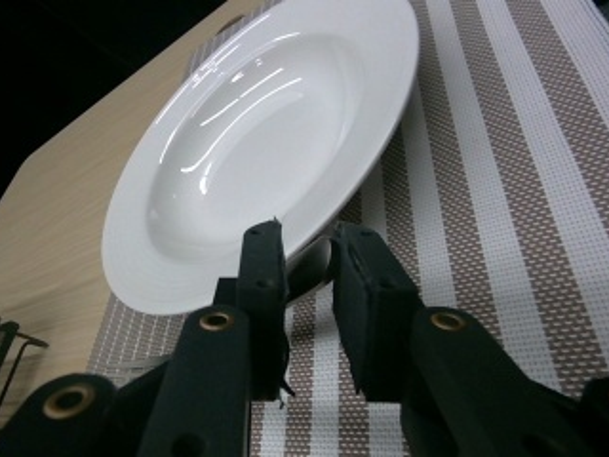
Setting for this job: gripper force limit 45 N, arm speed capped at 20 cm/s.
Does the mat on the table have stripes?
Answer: Yes, it does.
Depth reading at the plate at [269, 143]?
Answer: Approximately 25.3 centimetres.
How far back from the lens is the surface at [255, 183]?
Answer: Somewhere near 24.0 centimetres.
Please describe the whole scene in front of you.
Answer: A glossy white dish with a wide rim sits in front of my two black gripper fingers, and something shiny and metallic shows between the fingers. Beneath is a woven mat with pale and brownish-grey stripes on a light wooden table. The top left corner of the view is dark.
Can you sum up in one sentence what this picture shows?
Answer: My black gripper is in front of a shiny white dish, with a striped mat on a wooden table below.
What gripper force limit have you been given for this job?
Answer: My gripper force limit is 45 N.
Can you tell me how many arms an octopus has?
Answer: Eight arms.
